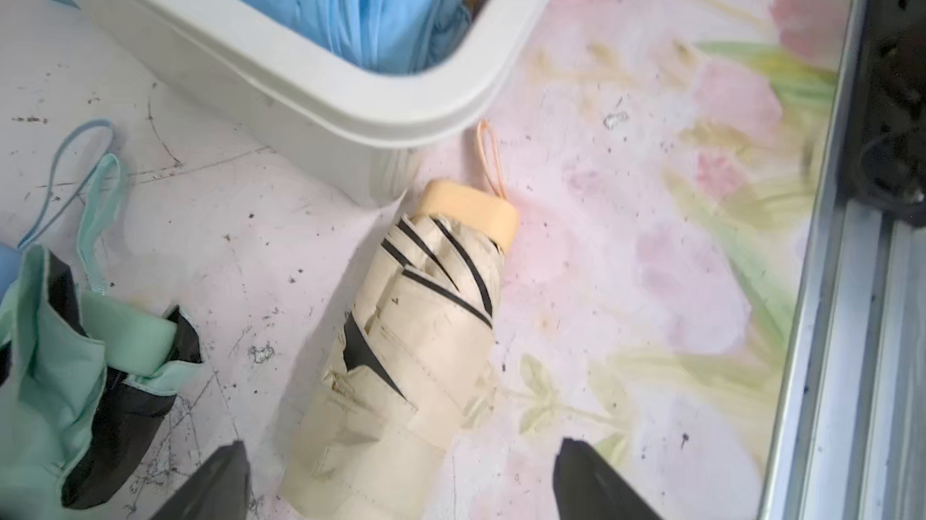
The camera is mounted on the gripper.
side shift to align with the cream umbrella:
5 mm to the right
approach-axis distance from the fingertips to the cream umbrella:
80 mm
